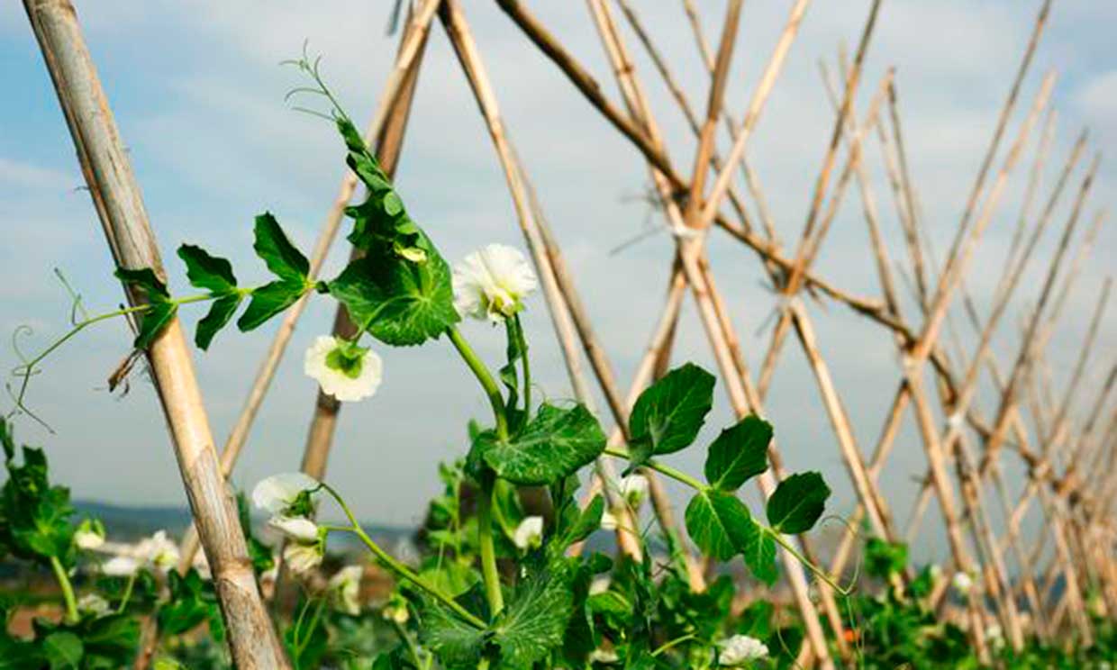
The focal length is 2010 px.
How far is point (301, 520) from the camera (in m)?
0.862
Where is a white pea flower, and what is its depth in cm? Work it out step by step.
Pixel: (493, 283)
Opposite edges: (454, 303), (530, 264)
Span in the image = sqrt((530 - 454)**2 + (303 - 264)**2) = 85 px
Actual span ~ 3.7 cm
Depth = focal length * actual span / span in the image = 2010 * 3.7 / 85 = 87.5 cm
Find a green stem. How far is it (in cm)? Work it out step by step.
Pixel: (487, 475)
Opposite edges: (456, 329), (494, 614)
Span in the image = sqrt((494 - 456)**2 + (614 - 329)**2) = 288 px
Actual span ~ 12.1 cm
Depth = focal length * actual span / span in the image = 2010 * 12.1 / 288 = 84.4 cm
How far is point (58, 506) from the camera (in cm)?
124.3
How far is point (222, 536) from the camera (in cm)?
87.5
